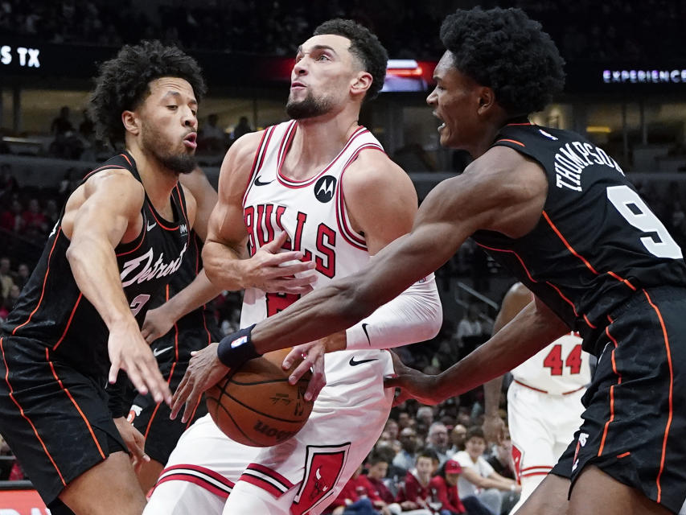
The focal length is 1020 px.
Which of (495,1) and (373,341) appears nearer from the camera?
(373,341)

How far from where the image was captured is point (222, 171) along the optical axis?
4.40 meters

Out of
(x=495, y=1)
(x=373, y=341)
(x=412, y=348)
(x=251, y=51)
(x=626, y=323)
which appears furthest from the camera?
(x=495, y=1)

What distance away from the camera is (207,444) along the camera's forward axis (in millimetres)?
3884

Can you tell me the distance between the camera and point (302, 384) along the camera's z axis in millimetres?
3601

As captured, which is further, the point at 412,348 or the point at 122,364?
the point at 412,348

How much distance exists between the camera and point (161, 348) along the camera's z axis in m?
5.85

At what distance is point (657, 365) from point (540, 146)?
76cm

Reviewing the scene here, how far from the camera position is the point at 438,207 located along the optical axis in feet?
10.2

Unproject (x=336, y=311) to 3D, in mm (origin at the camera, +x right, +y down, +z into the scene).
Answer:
(-20, 166, 3161)

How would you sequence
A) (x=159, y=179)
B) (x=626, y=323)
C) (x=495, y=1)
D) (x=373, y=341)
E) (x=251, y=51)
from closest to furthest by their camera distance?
1. (x=626, y=323)
2. (x=373, y=341)
3. (x=159, y=179)
4. (x=251, y=51)
5. (x=495, y=1)

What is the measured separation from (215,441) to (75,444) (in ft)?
2.11

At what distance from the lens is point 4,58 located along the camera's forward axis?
63.3 ft

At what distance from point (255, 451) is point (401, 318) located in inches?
29.8

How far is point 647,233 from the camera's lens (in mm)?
3087

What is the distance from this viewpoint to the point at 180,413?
18.2 feet

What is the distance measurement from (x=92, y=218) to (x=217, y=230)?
561 millimetres

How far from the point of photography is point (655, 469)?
2847mm

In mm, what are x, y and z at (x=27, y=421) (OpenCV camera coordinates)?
(-1318, 684, 4259)

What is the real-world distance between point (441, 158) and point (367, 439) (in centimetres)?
2206

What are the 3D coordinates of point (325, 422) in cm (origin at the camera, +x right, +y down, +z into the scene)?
(-7, 63, 386)

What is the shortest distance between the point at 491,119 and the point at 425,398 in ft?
3.91

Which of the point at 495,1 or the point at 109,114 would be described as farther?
the point at 495,1
